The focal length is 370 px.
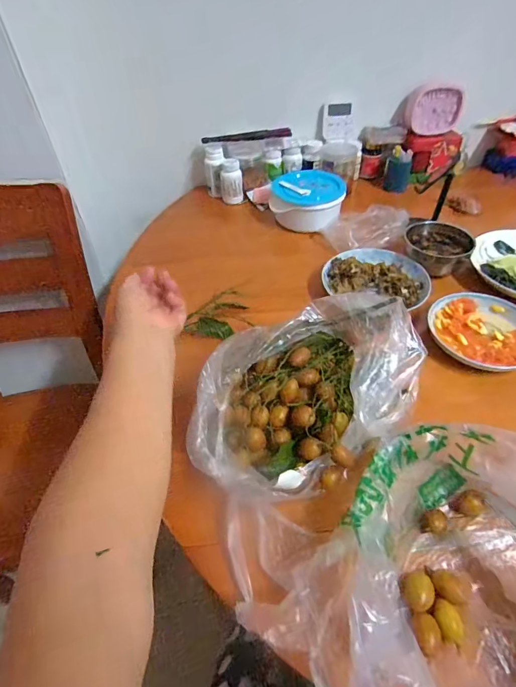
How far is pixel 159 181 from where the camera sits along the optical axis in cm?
107.0

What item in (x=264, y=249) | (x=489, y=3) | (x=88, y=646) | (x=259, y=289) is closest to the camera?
(x=88, y=646)

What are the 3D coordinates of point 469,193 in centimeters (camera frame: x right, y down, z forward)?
(54.8, -38.8, 97.0)

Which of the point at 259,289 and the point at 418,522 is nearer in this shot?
the point at 418,522

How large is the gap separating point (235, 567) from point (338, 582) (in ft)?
0.323

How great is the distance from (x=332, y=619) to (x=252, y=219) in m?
0.783

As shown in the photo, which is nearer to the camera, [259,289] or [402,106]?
[259,289]

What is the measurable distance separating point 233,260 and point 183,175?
458 mm

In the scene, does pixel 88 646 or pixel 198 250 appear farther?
pixel 198 250

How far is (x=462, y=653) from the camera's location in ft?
1.002

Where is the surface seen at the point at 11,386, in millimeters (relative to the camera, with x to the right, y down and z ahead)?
(-681, 120, 1033)

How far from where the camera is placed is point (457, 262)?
64.4 cm

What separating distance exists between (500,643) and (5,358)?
1.157 meters

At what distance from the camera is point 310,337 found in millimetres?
428

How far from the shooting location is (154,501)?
29.7cm

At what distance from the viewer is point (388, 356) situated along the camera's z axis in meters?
0.409

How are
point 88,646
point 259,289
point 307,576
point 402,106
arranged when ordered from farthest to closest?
point 402,106
point 259,289
point 307,576
point 88,646

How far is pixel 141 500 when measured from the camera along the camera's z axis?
0.922 feet

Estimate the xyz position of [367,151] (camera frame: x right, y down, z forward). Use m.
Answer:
(0.279, -0.491, 0.958)

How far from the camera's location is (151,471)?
0.987 feet

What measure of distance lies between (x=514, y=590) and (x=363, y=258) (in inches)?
20.37

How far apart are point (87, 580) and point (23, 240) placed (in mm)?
905

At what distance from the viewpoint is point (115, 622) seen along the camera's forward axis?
215 millimetres
